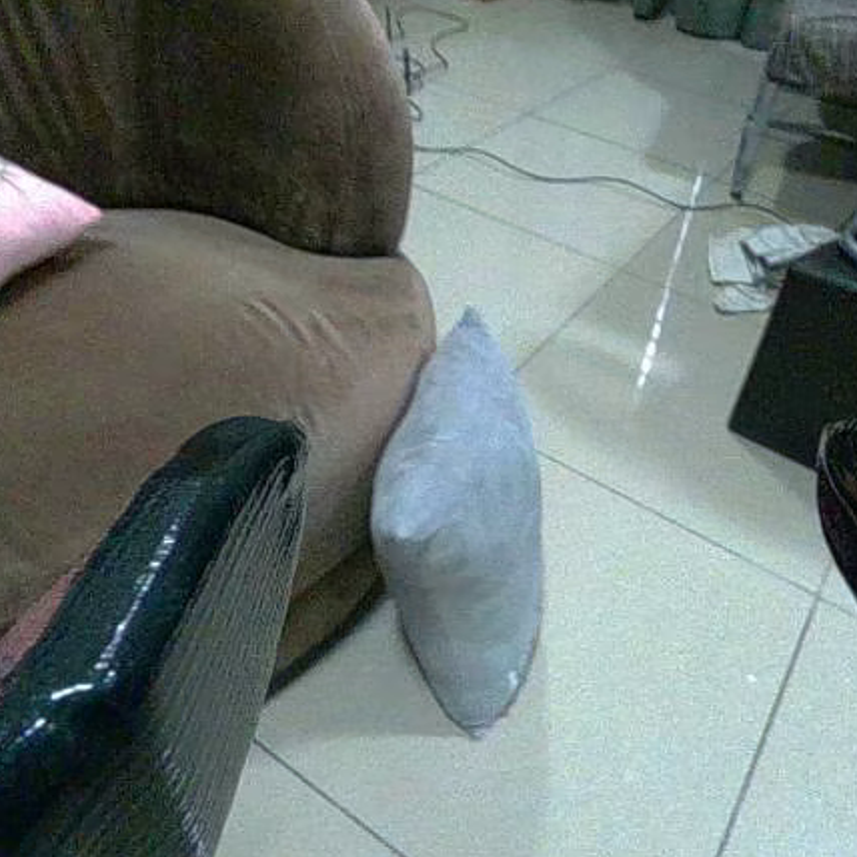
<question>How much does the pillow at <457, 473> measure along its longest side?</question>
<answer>About 42.0 cm.</answer>
